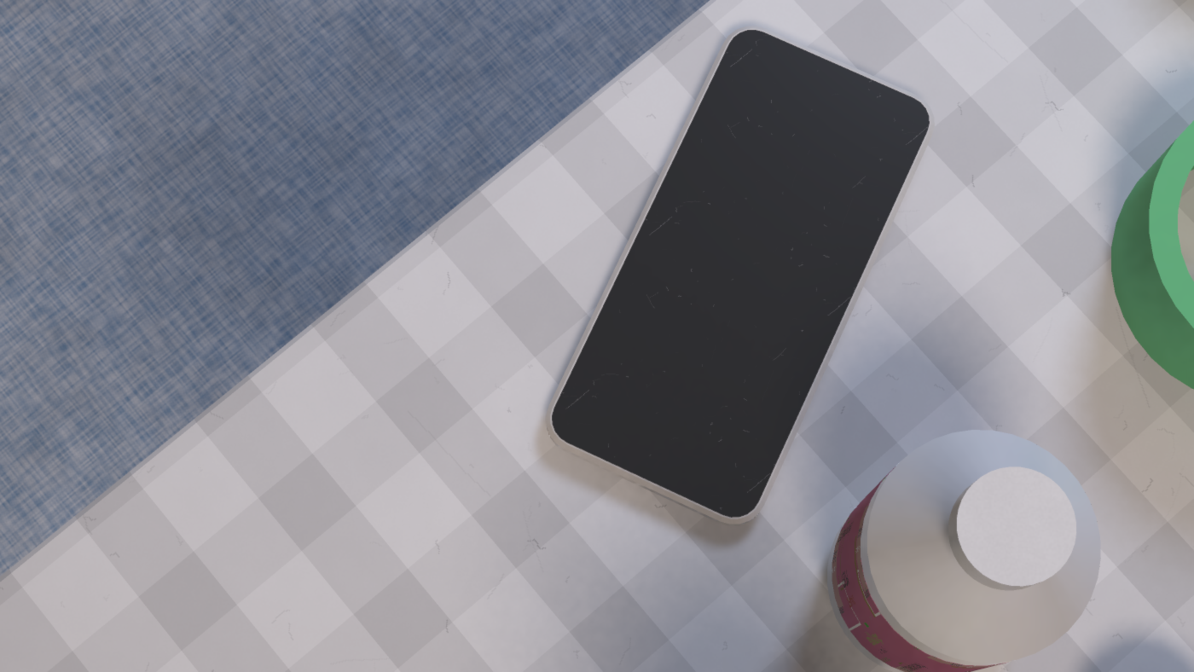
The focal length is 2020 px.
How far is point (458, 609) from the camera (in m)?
0.647
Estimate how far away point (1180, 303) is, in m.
0.618
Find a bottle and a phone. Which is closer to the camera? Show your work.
Bottle: at (965, 556), depth ≈ 50.4 cm
Phone: at (740, 275), depth ≈ 66.1 cm
Depths: 50.4 < 66.1
Closer to the camera: bottle
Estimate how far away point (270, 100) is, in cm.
155.0
